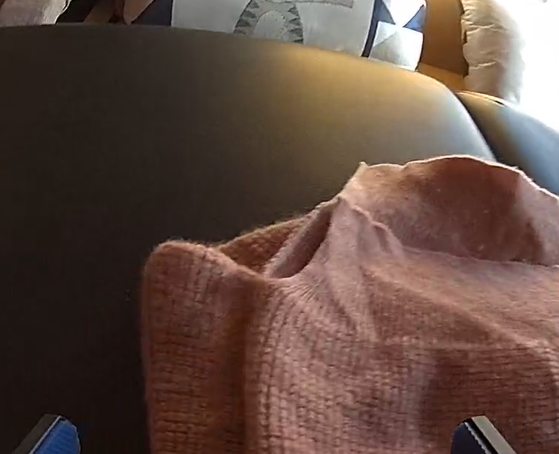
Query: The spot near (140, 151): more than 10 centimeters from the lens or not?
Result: yep
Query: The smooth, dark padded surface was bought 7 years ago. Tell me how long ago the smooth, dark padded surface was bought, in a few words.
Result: 7 years ago
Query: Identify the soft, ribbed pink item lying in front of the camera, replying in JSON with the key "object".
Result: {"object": "knitted garment"}
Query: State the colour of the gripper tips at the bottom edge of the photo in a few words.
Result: Blue and black
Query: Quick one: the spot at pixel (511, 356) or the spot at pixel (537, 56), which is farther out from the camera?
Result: the spot at pixel (537, 56)
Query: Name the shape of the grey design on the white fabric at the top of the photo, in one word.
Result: Arch
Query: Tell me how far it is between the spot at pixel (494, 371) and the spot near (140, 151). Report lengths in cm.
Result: about 19.2 centimeters
